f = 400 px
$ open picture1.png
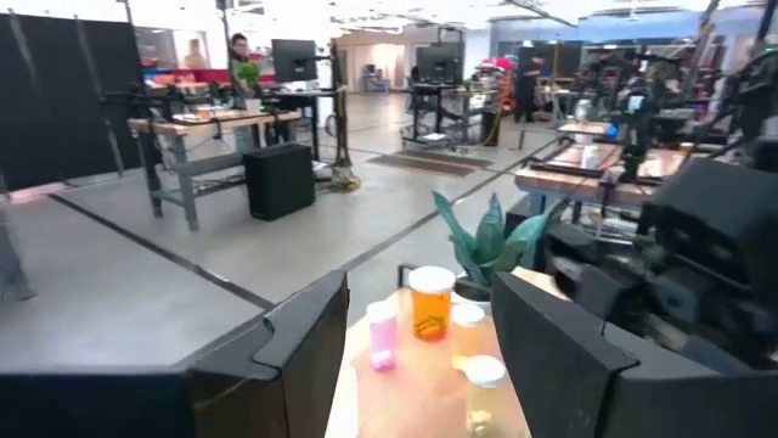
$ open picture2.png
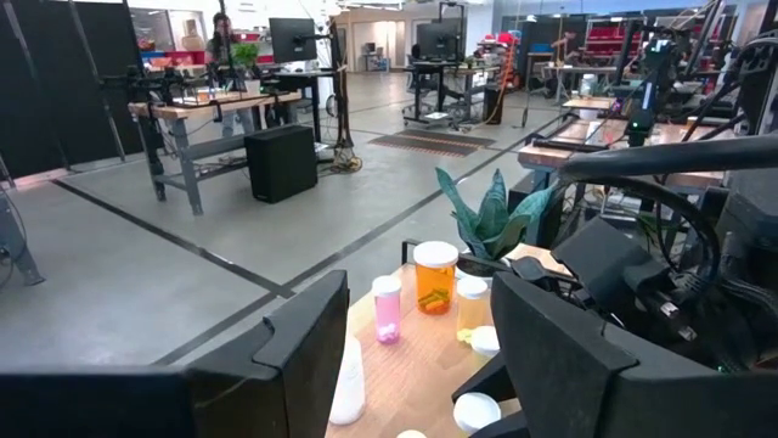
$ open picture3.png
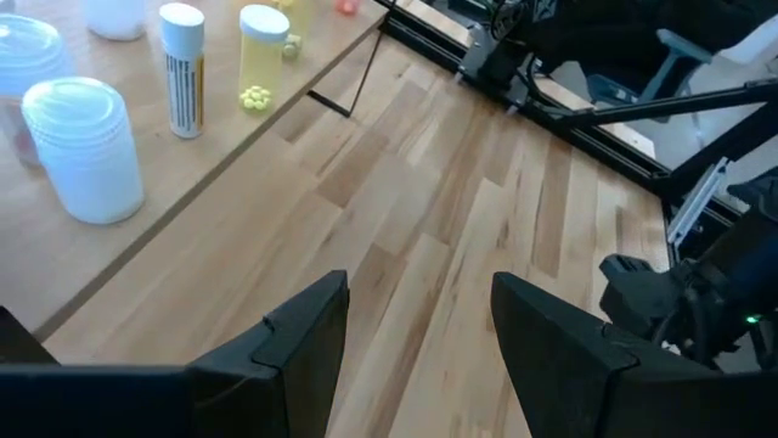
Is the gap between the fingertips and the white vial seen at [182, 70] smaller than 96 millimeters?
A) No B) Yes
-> A) No
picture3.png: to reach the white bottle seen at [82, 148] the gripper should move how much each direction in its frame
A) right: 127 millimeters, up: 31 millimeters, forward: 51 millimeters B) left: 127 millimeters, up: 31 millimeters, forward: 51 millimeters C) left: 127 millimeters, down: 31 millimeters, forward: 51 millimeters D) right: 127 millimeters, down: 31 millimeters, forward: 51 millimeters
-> B) left: 127 millimeters, up: 31 millimeters, forward: 51 millimeters
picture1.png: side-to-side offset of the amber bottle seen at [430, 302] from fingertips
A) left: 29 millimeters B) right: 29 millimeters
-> B) right: 29 millimeters
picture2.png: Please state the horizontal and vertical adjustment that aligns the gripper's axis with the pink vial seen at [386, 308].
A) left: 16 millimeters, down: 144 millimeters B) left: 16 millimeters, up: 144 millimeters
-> A) left: 16 millimeters, down: 144 millimeters
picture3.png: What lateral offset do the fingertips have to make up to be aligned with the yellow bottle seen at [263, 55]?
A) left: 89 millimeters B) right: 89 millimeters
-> A) left: 89 millimeters
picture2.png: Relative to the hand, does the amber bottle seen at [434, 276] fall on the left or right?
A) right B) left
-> A) right
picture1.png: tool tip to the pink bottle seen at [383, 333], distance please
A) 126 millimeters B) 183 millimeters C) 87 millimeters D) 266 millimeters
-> D) 266 millimeters
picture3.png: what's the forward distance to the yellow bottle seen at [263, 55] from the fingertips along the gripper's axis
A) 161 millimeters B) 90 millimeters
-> A) 161 millimeters
